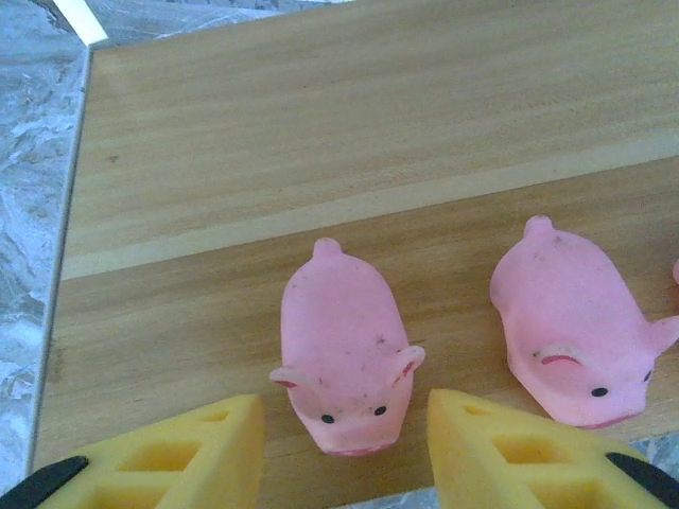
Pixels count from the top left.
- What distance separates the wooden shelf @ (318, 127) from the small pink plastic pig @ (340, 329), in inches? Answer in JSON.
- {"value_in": 3.6}
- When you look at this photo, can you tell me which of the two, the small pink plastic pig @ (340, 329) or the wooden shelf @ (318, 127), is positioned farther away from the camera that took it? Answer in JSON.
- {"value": "wooden shelf"}
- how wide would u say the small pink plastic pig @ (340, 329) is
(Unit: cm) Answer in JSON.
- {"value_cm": 3.0}
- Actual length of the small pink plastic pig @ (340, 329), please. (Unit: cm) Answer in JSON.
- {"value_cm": 4.4}
